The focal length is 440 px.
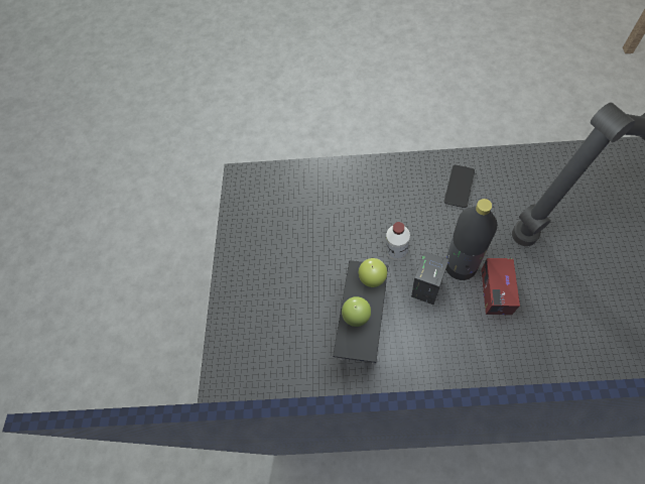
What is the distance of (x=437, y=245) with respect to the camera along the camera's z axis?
120.1 centimetres

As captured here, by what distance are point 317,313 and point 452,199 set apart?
1.654 feet

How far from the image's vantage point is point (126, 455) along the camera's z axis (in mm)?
1950

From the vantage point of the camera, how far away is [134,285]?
7.592 ft

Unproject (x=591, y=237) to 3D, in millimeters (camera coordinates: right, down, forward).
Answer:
(739, -12, 1154)

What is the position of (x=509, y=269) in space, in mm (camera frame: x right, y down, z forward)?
(468, 70, 1067)

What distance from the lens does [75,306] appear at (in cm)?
230.4

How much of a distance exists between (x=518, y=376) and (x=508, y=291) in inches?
7.97

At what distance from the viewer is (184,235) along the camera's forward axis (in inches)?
95.04

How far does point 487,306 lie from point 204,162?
1990mm

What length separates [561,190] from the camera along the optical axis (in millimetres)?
974

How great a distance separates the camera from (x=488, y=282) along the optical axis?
107.2cm

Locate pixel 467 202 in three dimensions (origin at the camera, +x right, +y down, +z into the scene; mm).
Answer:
(419, -115, 1242)

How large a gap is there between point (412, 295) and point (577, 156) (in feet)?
1.656

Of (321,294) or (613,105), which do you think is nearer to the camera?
(613,105)

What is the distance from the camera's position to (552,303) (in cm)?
108.8

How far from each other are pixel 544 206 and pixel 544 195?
0.028 m

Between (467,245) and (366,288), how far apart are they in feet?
0.843

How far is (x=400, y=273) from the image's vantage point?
1.178 meters
